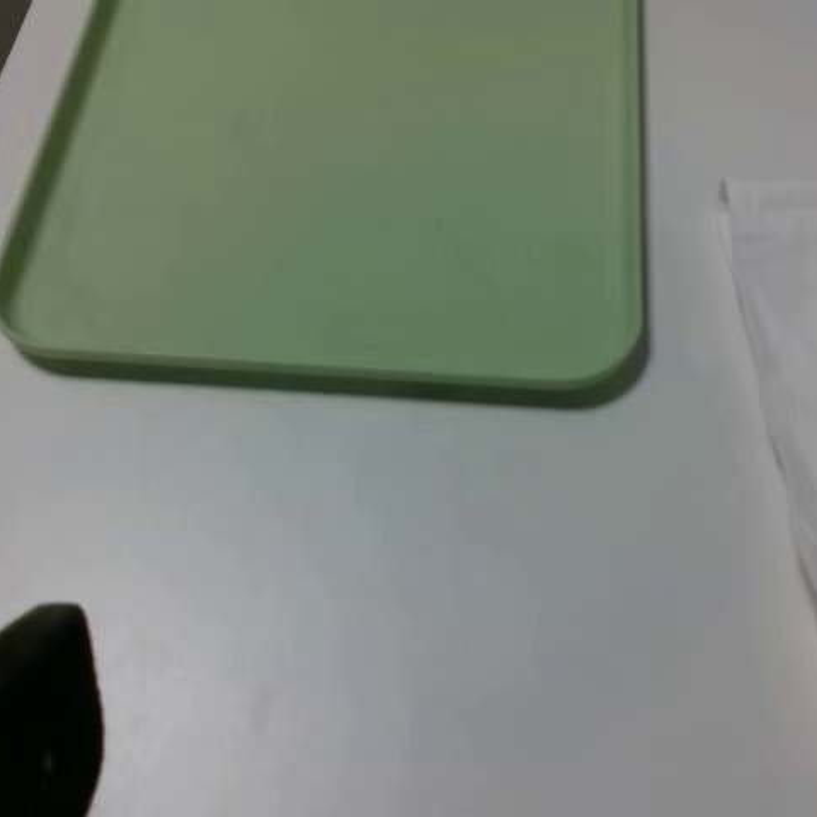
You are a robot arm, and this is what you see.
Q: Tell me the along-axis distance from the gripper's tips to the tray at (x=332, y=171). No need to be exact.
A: 31 cm
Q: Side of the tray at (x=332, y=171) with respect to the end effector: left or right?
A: left
